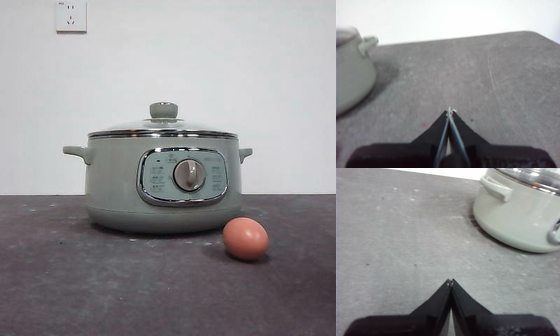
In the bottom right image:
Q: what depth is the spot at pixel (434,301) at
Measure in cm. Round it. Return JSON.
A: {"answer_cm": 9}
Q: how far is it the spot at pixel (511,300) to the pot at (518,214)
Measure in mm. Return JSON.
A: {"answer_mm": 155}
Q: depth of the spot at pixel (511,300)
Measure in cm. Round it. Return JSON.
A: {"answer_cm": 25}
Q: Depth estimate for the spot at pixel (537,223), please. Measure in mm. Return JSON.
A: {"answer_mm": 288}
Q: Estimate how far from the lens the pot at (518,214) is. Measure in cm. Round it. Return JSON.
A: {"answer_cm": 29}
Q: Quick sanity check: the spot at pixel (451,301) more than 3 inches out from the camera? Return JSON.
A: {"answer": true}
